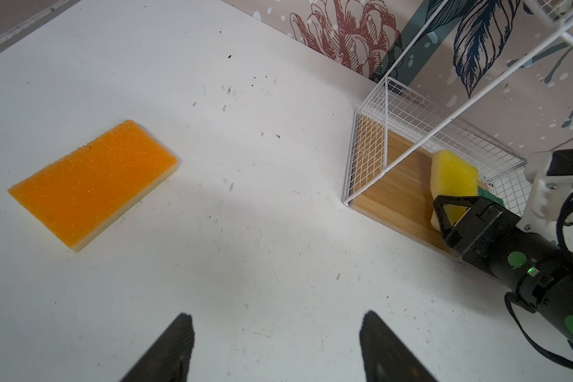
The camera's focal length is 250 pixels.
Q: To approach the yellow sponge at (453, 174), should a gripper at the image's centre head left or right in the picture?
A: right
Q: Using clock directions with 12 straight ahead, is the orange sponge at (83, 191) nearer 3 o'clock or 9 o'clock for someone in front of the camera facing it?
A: 3 o'clock
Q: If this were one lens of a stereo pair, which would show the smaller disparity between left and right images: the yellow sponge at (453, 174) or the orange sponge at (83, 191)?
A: the yellow sponge
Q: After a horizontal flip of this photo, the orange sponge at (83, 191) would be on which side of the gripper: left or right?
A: right
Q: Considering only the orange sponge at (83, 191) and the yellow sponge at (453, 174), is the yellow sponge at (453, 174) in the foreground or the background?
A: the background
